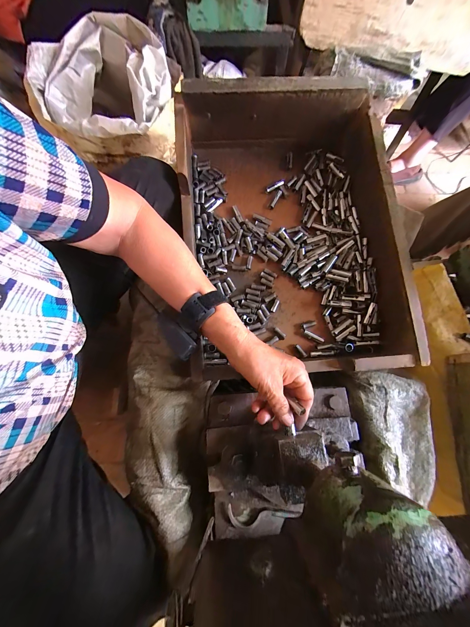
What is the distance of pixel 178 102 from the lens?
38.5 centimetres

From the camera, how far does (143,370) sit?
38.6 cm

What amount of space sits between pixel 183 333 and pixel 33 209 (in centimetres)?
19.0

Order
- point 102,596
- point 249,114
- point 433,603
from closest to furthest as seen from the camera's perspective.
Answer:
point 433,603 → point 102,596 → point 249,114

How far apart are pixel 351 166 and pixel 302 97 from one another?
162 millimetres

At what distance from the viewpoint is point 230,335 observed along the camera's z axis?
0.285m

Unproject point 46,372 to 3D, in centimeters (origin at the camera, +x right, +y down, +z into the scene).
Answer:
(-22.5, 7.0, 27.8)

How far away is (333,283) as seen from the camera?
1.357 ft

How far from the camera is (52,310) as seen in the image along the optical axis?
271mm

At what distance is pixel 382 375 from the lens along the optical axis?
0.378 metres

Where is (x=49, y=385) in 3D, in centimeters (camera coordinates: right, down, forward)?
(-23.1, 8.9, 29.0)

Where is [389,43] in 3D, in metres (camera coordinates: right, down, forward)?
(0.497, -0.866, 0.749)

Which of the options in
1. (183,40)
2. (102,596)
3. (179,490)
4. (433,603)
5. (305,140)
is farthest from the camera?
(183,40)

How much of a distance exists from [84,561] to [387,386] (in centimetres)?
44.6

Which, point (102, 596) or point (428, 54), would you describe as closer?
point (102, 596)

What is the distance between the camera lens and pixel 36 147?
0.191 metres

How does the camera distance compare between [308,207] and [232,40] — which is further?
[232,40]

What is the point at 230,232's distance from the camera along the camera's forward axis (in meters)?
0.440

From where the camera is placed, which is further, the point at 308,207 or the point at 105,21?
the point at 105,21

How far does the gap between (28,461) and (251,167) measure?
1.945 ft

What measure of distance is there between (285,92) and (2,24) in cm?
86.7

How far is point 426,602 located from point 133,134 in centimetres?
71.8

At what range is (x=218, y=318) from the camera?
289mm
